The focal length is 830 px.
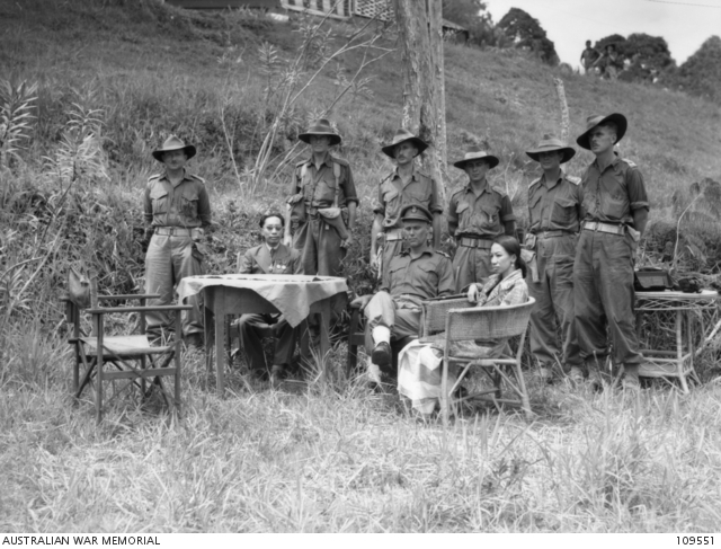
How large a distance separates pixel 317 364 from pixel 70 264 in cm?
278

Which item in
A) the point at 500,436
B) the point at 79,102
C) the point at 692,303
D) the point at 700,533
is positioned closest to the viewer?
the point at 700,533

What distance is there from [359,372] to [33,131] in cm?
566

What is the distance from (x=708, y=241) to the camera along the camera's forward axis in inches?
316

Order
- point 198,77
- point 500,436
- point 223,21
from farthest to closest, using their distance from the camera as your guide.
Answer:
point 223,21
point 198,77
point 500,436

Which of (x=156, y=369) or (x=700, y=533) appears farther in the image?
(x=156, y=369)

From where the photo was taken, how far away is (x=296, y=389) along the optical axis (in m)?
6.12

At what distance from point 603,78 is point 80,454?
2705 cm

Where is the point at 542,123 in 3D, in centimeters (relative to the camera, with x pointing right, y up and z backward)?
(420, 348, -1909)

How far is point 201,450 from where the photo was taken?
179 inches

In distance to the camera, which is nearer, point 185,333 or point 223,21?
point 185,333

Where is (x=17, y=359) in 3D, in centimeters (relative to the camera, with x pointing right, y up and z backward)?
(-253, -62, -609)

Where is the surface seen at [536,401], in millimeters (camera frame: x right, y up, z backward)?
(1257, -908, -5898)

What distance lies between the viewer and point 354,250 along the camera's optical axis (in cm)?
812

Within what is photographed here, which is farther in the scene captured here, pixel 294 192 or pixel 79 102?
pixel 79 102

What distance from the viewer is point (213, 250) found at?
8492 mm

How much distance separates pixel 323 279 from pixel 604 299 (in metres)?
2.15

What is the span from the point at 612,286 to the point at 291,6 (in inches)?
838

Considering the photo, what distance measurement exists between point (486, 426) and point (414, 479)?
597mm

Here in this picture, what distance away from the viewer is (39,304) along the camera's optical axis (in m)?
7.39

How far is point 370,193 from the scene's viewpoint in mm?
9695

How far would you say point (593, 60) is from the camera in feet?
117

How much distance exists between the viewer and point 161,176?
24.4 ft
